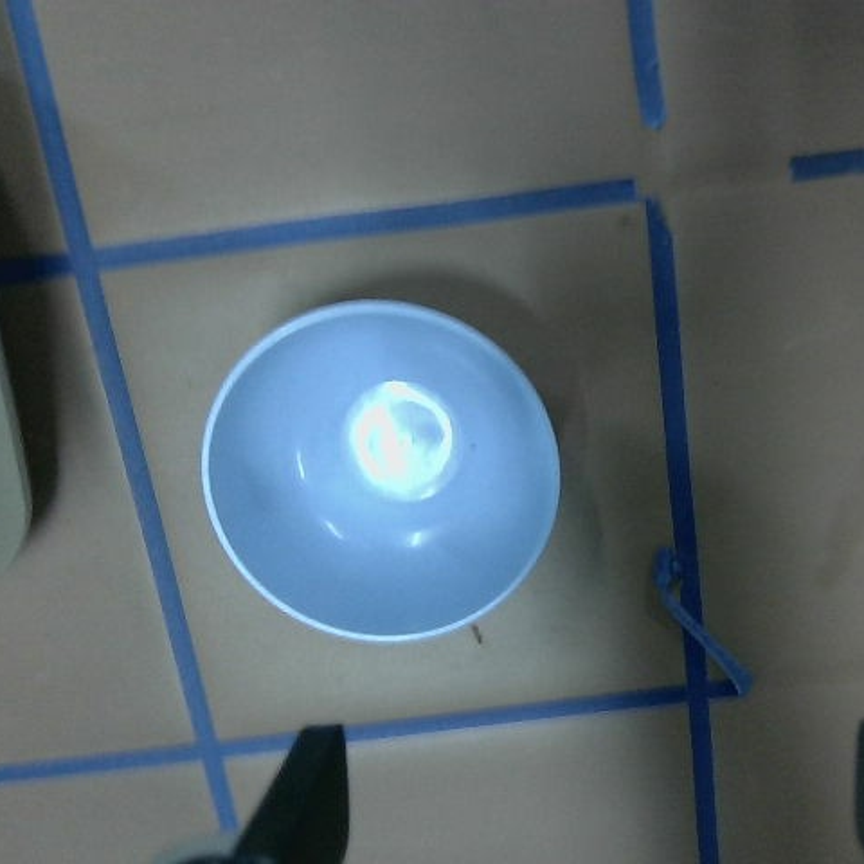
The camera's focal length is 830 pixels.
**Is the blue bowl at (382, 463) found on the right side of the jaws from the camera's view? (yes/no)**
no

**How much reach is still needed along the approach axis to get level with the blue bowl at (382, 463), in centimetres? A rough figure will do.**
22 cm

